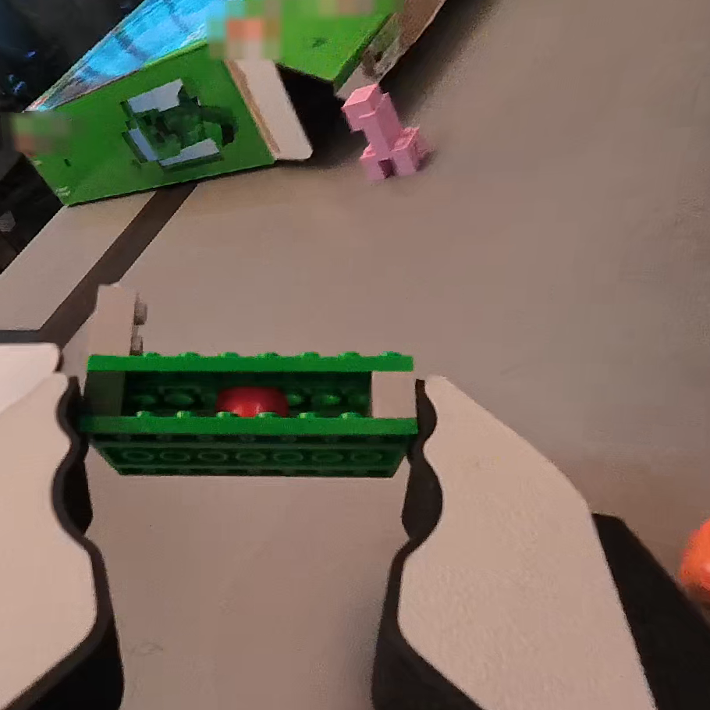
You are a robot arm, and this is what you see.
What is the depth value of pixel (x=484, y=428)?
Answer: Approx. 112 mm.
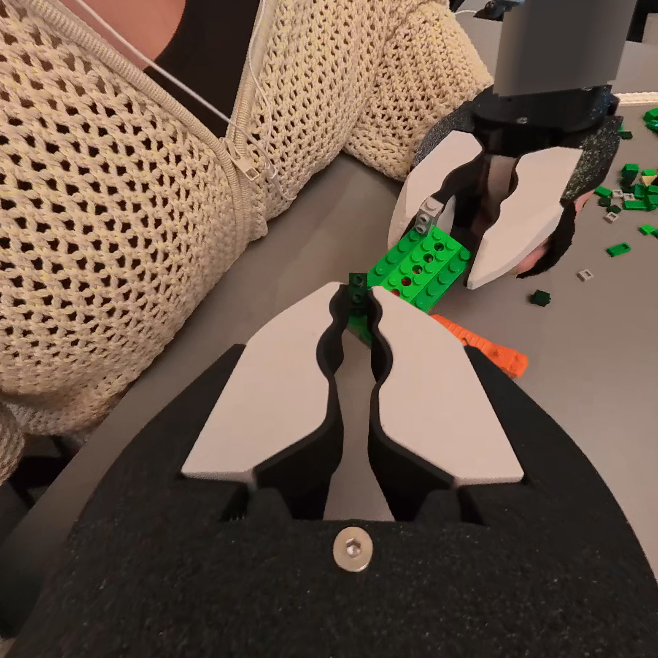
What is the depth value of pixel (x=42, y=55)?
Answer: Approx. 150 mm.
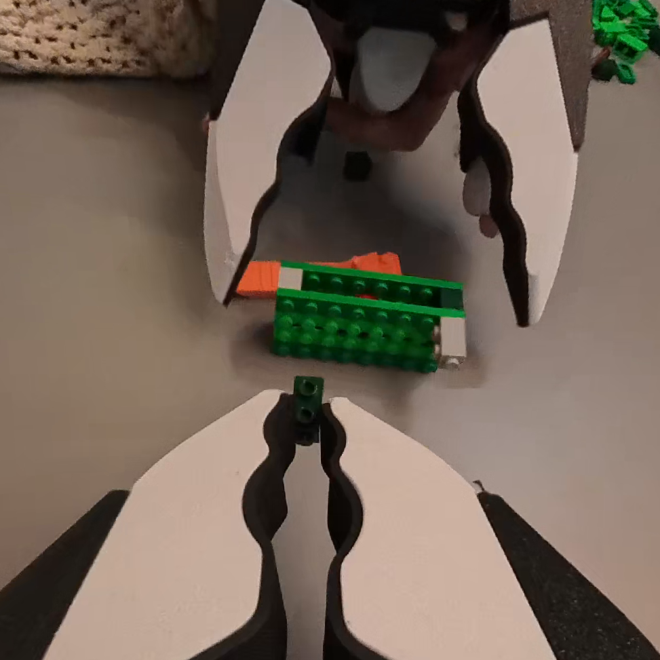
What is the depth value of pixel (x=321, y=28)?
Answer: Approx. 217 mm.
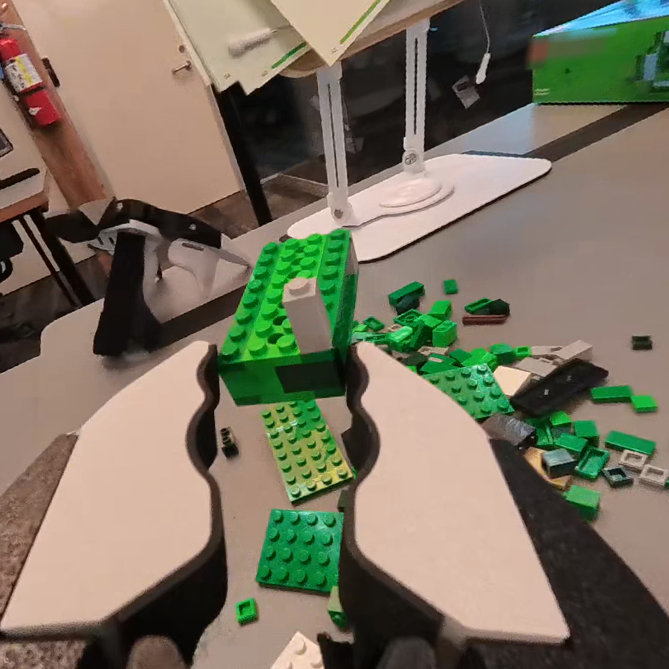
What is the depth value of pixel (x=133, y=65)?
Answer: Approx. 3299 mm.
